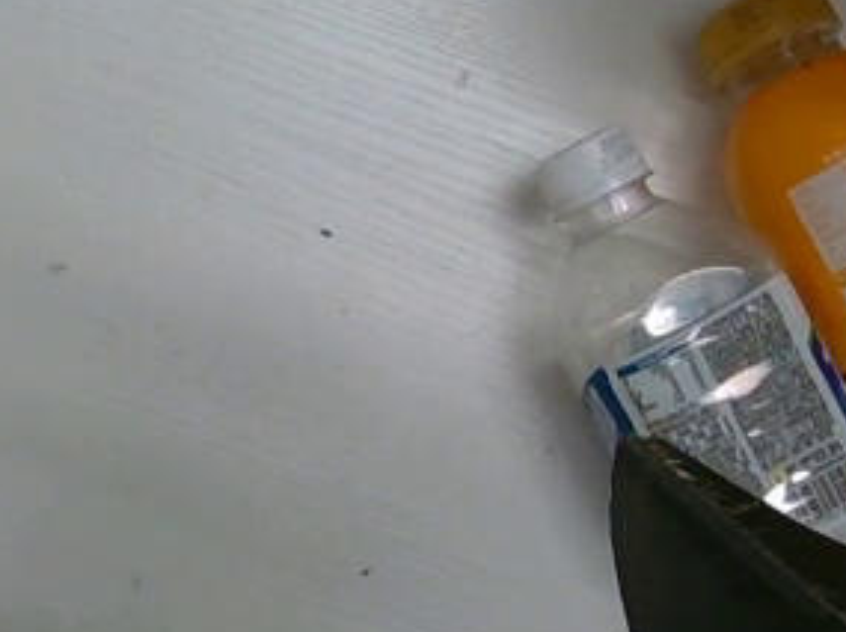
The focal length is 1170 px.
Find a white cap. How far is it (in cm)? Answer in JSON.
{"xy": [598, 167], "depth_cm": 33.1}
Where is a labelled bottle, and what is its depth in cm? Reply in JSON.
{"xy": [690, 348], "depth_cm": 31.5}
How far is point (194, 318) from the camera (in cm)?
37.5
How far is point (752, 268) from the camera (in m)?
0.319
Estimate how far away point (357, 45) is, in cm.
37.3
